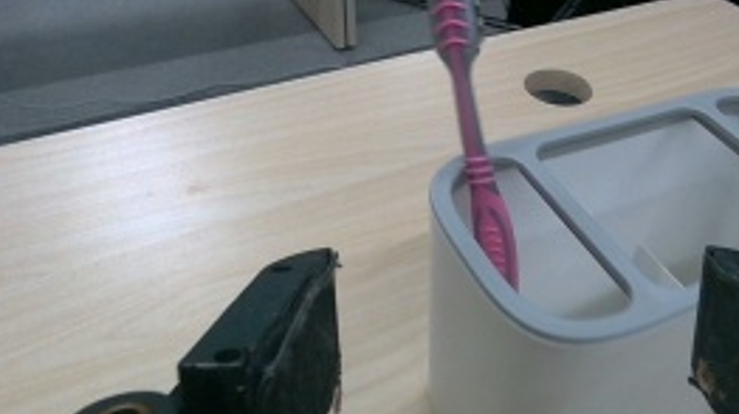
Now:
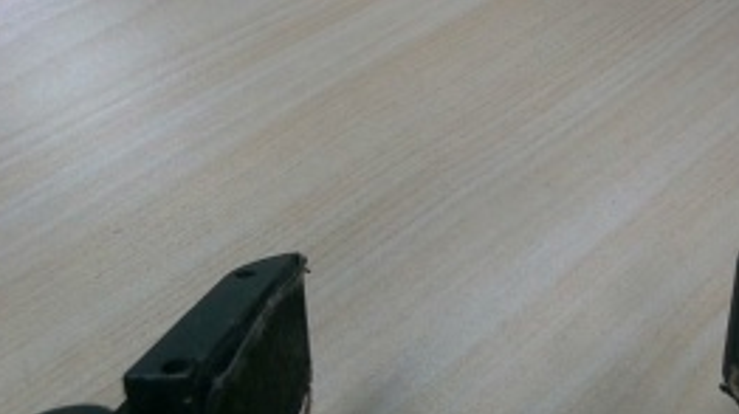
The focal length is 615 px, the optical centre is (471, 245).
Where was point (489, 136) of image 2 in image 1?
out of view
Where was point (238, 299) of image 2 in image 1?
on the gripper
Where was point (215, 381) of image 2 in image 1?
on the gripper
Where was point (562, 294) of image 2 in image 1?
out of view
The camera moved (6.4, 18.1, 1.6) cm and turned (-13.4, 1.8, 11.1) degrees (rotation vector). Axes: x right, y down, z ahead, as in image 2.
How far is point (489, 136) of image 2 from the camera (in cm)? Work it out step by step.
In image 1: out of view, so can't triangulate
Estimated depth ~ 15.5 cm
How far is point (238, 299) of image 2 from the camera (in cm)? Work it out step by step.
In image 1: it moves with the camera, so can't triangulate
Estimated depth ~ 8.0 cm
